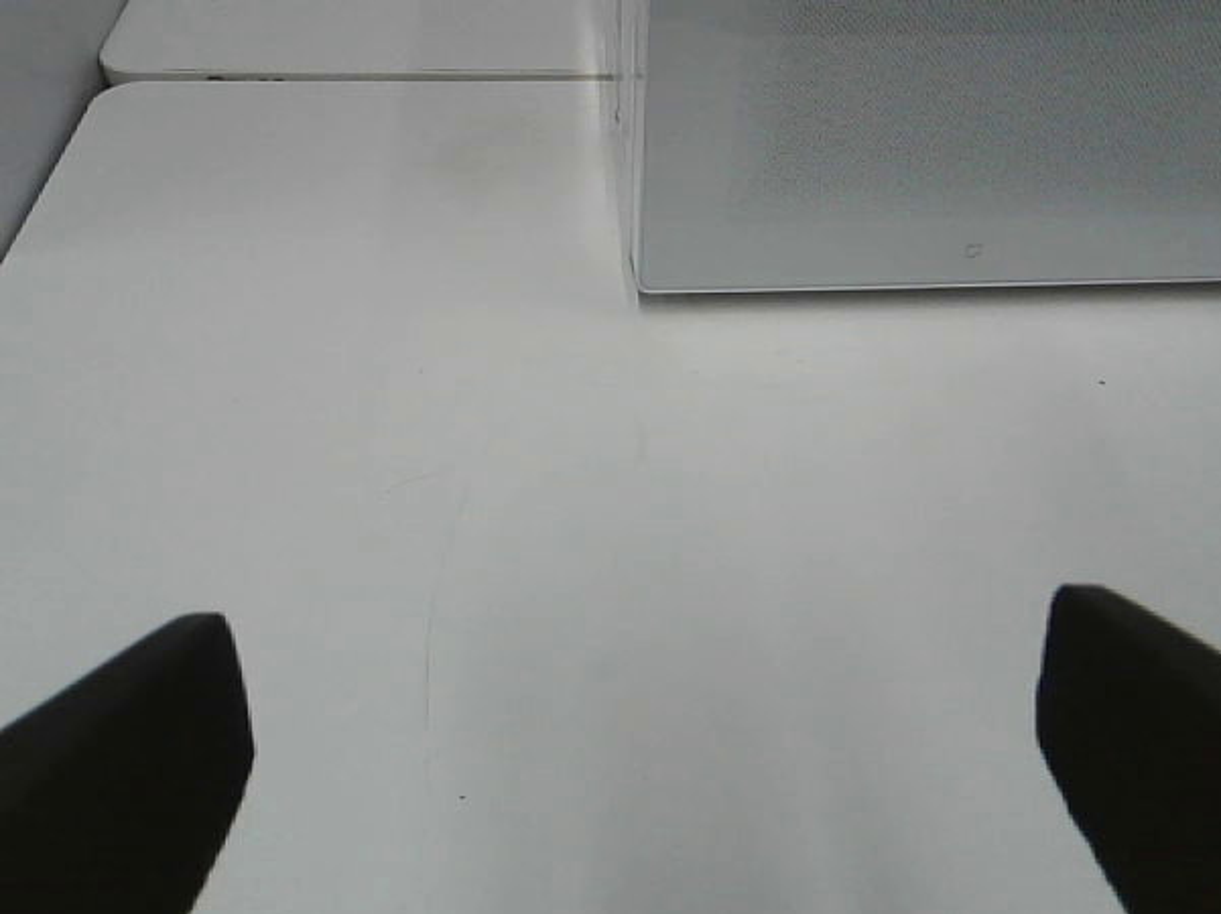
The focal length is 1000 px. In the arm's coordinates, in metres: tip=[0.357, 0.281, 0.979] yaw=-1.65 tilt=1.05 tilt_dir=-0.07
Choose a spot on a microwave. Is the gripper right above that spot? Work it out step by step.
Microwave: at (815, 143)
Spot straight below the gripper: below the image
Error right in the image ≈ 0.083 m
Error up in the image ≈ 0.363 m
Image right, in the arm's axes = (cos(yaw), sin(yaw)) = (cos(-1.65), sin(-1.65)) = (-0.079, -0.997)
Image up, in the arm's axes = (-sin(yaw), cos(yaw)) = (0.997, -0.079)
Move = error right · image right + error up · image up = 0.083 · (-0.079, -0.997) + 0.363 · (0.997, -0.079) = (0.355, -0.111) m
New position = tip + move = (0.357, 0.281) + (0.355, -0.111) = (0.712, 0.170) m
Distance to move = √(0.355² + (-0.111)²) = 0.372 m
Lined up (within 0.02 m)? 0.372 ≥ 0.02, so no
